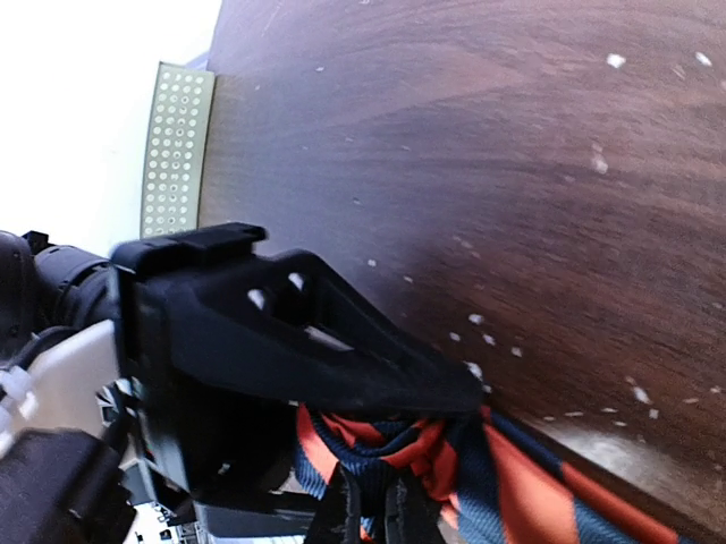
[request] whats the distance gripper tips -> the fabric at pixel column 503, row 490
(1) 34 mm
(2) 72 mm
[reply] (1) 34 mm
